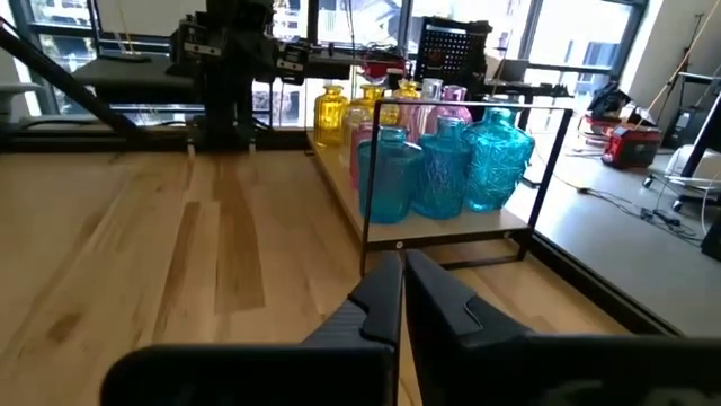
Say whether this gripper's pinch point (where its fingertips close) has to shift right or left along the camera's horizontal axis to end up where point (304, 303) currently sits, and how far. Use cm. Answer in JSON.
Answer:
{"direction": "left", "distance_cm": 6.9}

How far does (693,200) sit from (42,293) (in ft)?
13.131

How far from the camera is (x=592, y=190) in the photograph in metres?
3.220

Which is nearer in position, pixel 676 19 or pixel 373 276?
pixel 373 276

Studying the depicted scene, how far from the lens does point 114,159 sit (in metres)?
0.610

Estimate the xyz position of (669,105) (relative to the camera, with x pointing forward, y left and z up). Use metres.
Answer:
(4.582, -3.816, 1.241)

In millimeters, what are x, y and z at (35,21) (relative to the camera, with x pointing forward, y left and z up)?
(3060, 2798, 1527)

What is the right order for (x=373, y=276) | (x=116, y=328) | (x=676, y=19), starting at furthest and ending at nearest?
(x=676, y=19)
(x=116, y=328)
(x=373, y=276)

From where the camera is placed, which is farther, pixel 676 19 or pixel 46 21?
pixel 676 19

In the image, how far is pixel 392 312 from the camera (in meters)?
0.067

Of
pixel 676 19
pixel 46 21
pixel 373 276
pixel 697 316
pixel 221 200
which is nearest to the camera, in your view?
pixel 373 276

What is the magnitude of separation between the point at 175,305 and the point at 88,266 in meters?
0.114

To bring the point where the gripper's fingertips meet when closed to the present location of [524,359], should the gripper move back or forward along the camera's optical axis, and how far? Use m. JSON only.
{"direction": "back", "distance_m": 0.071}

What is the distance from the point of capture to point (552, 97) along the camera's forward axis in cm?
318.2

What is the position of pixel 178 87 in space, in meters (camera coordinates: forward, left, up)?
(1.009, 0.525, 0.322)

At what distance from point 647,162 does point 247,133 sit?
4642 mm

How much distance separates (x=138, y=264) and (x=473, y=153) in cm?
36.7

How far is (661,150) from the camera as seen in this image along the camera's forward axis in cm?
443.7

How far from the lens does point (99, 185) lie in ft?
1.697

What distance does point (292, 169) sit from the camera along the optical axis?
0.645 metres

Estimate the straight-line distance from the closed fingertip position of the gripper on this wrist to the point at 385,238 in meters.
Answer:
0.259

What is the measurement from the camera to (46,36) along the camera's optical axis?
10.224 feet

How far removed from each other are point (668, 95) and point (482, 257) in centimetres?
565.7

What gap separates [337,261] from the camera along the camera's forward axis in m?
0.406

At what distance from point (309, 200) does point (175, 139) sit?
12.58 inches

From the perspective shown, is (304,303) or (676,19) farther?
(676,19)

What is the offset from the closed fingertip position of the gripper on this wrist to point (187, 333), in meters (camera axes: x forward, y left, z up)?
(0.184, 0.156, -0.086)
